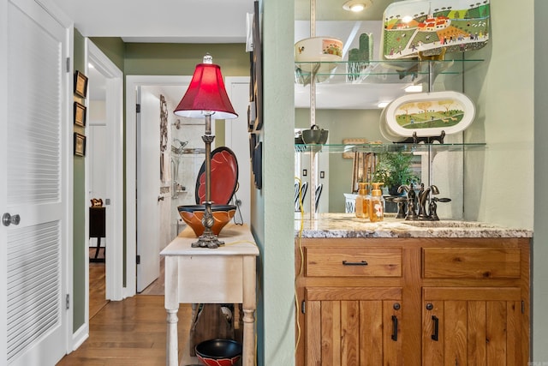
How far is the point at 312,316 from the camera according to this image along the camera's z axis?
1.79 meters

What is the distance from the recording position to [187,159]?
275 inches

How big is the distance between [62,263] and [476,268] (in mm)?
2359

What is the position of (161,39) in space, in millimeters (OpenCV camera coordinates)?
(-1066, -1354, 3844)

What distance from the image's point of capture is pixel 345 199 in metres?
2.31

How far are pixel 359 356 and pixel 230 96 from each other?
2.80m

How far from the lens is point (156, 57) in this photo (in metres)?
3.95

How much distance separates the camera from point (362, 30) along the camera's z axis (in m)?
2.30

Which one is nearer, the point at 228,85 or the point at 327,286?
the point at 327,286

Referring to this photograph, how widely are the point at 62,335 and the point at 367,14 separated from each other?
8.86 feet

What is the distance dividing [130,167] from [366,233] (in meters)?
2.81

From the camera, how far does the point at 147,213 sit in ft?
13.9

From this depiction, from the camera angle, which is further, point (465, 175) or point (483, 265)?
point (465, 175)

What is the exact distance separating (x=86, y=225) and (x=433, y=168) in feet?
8.05

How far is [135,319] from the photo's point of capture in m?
3.32

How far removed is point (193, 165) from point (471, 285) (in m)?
5.72

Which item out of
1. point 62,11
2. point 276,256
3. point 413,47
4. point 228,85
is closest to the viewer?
point 276,256

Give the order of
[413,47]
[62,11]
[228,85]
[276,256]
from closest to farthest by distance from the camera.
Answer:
[276,256], [413,47], [62,11], [228,85]

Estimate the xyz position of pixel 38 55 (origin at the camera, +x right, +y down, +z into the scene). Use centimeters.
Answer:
(-131, -71, 225)

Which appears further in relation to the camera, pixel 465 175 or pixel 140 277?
pixel 140 277

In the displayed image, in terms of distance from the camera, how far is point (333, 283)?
180cm

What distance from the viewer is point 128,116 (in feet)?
12.9

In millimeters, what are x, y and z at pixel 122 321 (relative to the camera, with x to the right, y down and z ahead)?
(-1224, 1117, 3287)
